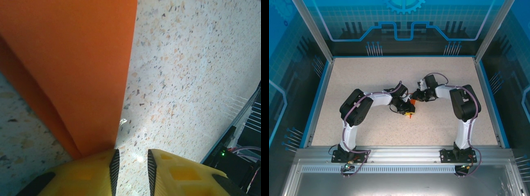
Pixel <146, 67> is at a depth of 0.085 meters.
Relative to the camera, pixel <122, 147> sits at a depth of 0.099 meters.
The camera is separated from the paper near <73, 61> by 0.054 meters.
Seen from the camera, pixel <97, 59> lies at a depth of 0.060 meters.
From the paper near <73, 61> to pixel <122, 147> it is 0.064 meters.
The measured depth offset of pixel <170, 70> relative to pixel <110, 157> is 0.026 meters.
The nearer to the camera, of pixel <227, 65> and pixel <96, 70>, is pixel <96, 70>.
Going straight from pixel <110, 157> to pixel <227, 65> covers 0.171 meters.
